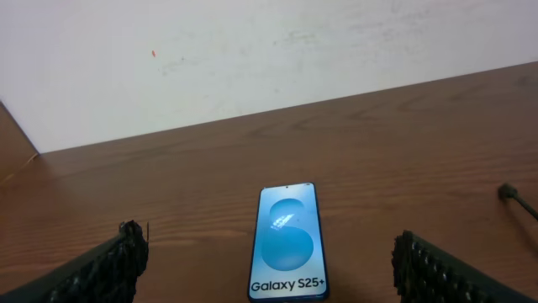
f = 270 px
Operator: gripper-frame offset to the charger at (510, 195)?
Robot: right by 10.1 inches; down by 3.8 inches; forward by 6.6 inches
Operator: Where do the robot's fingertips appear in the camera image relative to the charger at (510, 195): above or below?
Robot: below
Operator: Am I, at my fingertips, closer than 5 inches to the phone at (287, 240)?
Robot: no
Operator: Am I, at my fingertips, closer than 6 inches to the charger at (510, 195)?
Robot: no
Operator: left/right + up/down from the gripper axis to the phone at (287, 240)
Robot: right by 0.7 inches; down by 5.5 inches
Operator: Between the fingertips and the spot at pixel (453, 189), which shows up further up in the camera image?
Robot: the spot at pixel (453, 189)
